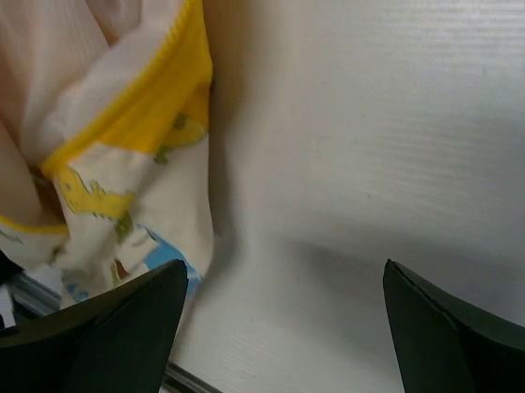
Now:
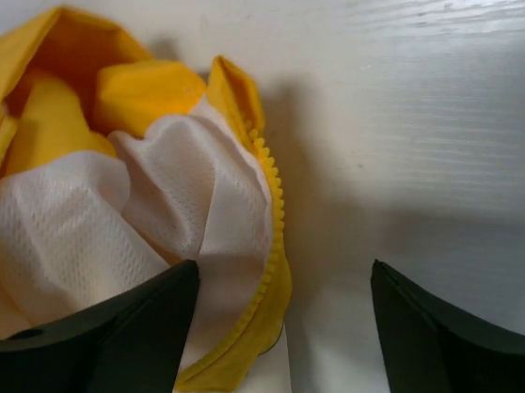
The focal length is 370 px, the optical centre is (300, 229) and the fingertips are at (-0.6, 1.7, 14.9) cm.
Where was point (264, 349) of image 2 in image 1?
[185, 142]
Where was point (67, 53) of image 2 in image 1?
out of view
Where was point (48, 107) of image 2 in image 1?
out of view
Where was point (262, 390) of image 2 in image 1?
[178, 185]
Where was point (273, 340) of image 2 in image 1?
[194, 140]
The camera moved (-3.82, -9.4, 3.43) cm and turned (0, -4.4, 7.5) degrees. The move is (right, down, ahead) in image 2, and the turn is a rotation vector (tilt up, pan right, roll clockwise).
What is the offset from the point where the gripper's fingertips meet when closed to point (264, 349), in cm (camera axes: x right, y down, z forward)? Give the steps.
Same point in image 1: (185, 142)
Lens distortion: small
Corrected for the turn = (185, 142) rotated by (0, 4.4, -7.5) degrees = (205, 157)
Shift in y = 157 - 349 = -192 px
Pixels from centre = 157 - 229 = -72 px
Depth = (focal length * move down - pixels from centre * move ahead) / shift = (370 * (-9.4) - (-72) * 3.43) / (-192) = (-3478 - (-246.96)) / (-192) = -3231.04 / (-192) = 16.8 cm
Right of the camera = (x - centre x) * depth / focal length = (264 - 300) * 16.8 / 370 = -1.6 cm
Down from the camera = (y - centre y) * depth / focal length = (349 - 229) * 16.8 / 370 = 5.4 cm
From the fingertips = (right, down, depth) - fingertips = (-1.6, 5.4, 16.8) - (-0.6, 1.7, 14.9) = (-1.0, 3.7, 1.9) cm
Between the fingers? no
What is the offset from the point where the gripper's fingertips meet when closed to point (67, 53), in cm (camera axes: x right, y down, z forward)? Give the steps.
Same point in image 1: out of view, so can't triangulate
Estimated depth ≈ 13.9 cm
Right of the camera ≈ -8.9 cm
Down from the camera ≈ -6.7 cm
From the fingertips = (right, down, depth) - fingertips = (-8.9, -6.7, 13.9) - (-0.6, 1.7, 14.9) = (-8.3, -8.4, -1.0) cm
Between the fingers? no
